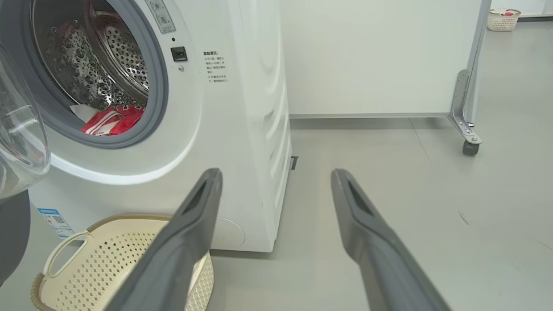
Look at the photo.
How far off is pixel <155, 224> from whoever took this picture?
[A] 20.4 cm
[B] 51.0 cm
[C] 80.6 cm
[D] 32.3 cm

[B]

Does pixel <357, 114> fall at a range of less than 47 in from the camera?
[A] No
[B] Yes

[B]

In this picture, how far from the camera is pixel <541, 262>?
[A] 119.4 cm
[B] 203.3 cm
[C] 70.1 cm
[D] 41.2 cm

[D]

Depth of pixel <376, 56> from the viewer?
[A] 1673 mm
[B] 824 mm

[B]

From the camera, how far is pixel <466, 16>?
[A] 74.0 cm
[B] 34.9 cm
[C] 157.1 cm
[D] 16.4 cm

[A]

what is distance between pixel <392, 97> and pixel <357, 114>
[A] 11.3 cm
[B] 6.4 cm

[A]

